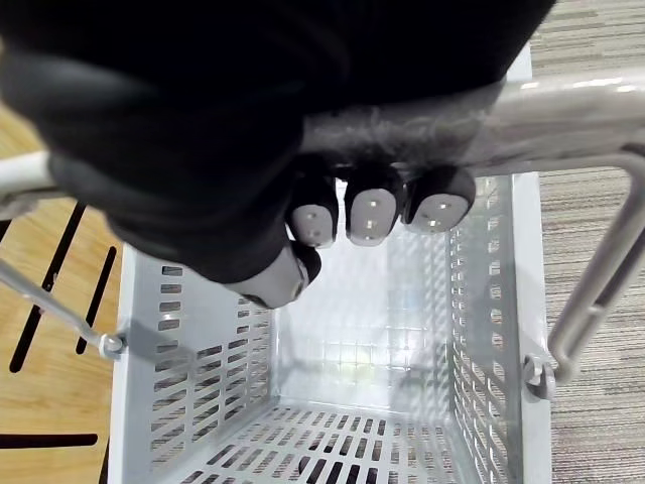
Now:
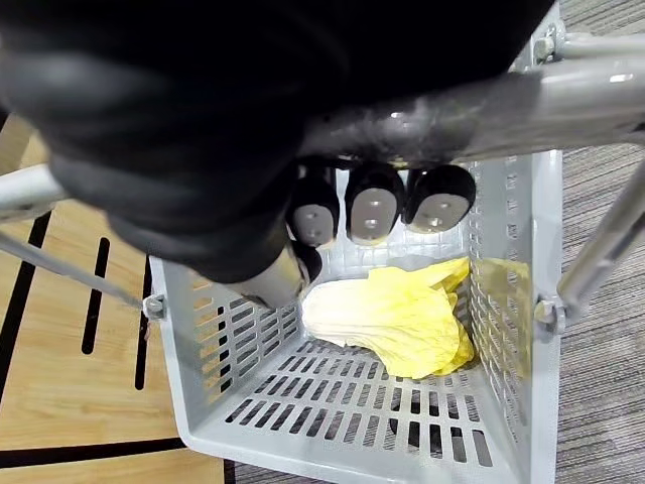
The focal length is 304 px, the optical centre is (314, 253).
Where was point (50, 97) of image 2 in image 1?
on the gripper
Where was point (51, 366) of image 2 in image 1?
out of view
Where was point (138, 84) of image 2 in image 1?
on the gripper
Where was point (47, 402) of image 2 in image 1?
out of view
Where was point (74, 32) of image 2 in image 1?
on the gripper
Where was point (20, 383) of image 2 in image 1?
out of view
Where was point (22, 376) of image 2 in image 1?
out of view
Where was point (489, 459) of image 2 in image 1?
out of view
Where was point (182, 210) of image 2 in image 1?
on the gripper
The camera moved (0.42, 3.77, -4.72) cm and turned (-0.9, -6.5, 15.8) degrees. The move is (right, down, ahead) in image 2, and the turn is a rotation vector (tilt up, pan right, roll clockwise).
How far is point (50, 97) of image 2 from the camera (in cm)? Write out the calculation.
Same point in image 1: it moves with the camera, so can't triangulate
Depth by eye: about 4.1 cm
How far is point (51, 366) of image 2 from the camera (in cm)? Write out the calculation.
Same point in image 1: out of view, so can't triangulate
Depth by eye: about 39.0 cm
